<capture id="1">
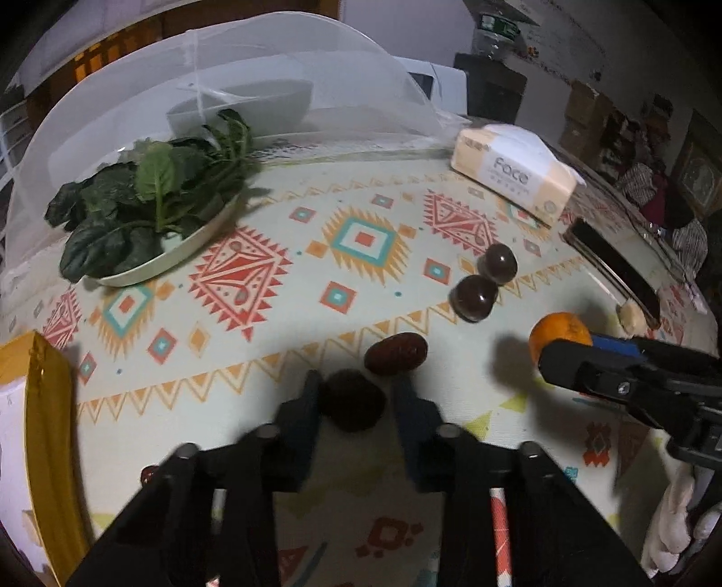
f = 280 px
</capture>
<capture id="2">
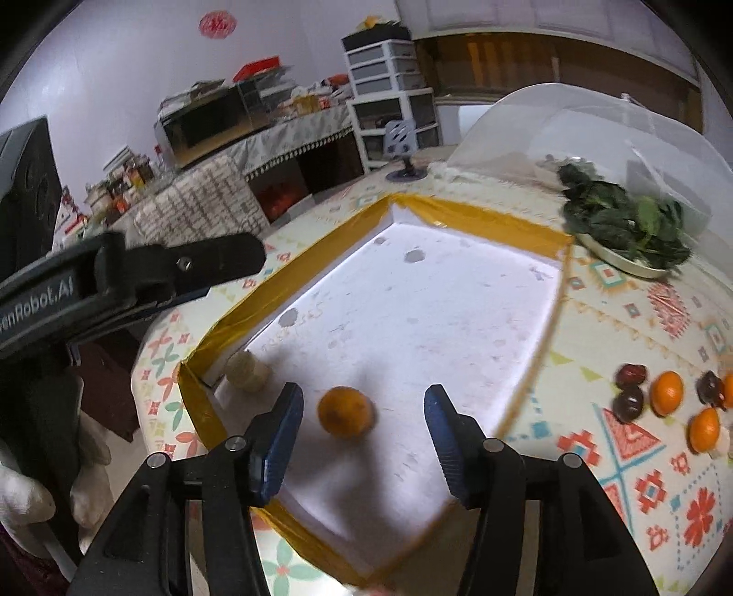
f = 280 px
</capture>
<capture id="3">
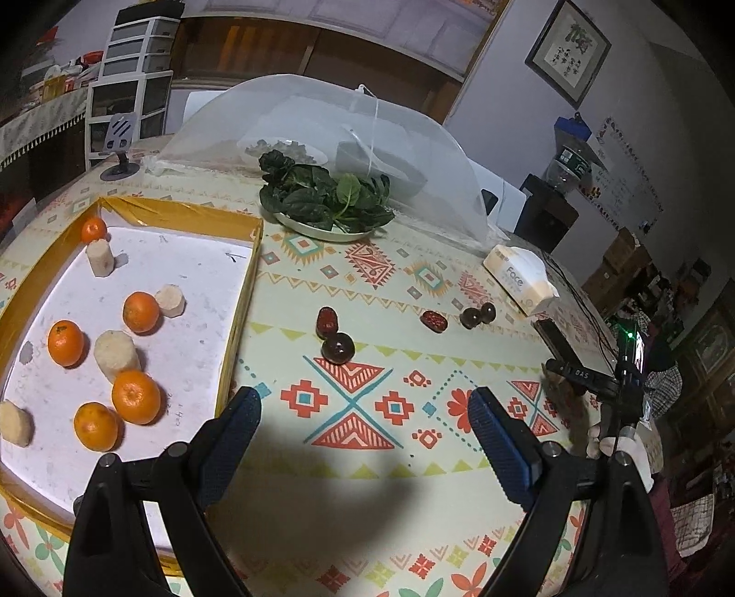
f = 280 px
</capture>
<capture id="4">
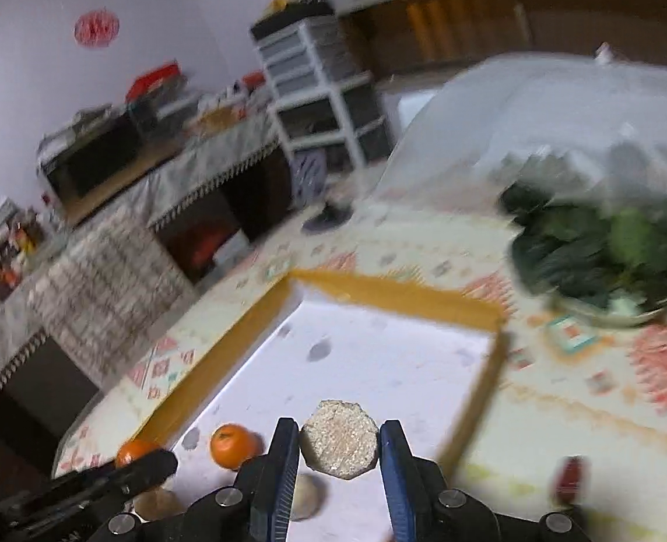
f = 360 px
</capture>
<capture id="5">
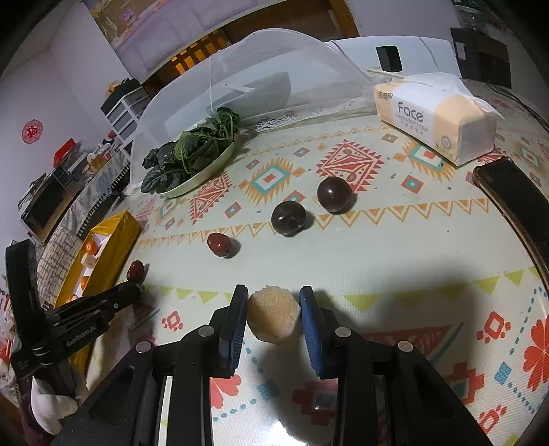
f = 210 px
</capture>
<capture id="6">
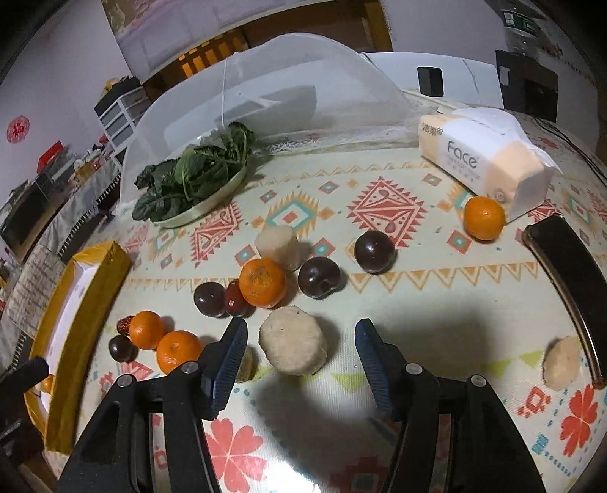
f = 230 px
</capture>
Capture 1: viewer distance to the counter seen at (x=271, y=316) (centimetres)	15.3
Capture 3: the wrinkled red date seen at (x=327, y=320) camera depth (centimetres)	25.1
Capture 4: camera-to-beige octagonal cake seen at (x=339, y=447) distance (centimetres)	10.5
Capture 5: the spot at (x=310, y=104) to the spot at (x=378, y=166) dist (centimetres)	18.3
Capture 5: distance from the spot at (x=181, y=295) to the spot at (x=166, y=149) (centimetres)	26.2
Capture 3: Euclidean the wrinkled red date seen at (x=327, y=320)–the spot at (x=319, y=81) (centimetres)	48.8
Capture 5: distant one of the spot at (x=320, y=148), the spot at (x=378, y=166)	spot at (x=320, y=148)
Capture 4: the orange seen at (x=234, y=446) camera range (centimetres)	23.2
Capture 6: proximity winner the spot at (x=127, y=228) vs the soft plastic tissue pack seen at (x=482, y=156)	soft plastic tissue pack seen at (x=482, y=156)
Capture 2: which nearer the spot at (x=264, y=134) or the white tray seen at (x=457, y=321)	white tray seen at (x=457, y=321)
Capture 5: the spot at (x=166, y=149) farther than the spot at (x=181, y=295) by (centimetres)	12.8
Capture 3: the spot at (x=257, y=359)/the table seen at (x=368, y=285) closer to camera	spot at (x=257, y=359)
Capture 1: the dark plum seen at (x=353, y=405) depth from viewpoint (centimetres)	11.5
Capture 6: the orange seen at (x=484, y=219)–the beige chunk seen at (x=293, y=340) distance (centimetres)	15.5
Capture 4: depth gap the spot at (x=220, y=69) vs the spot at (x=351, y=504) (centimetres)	163.6
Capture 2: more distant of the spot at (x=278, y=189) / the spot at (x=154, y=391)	spot at (x=278, y=189)
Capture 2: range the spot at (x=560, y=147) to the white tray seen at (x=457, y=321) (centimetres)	43.4
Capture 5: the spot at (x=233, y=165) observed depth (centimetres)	30.4
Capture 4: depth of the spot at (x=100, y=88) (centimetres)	136.3
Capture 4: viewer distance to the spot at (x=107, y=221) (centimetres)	85.5
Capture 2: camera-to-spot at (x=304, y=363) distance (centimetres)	23.0
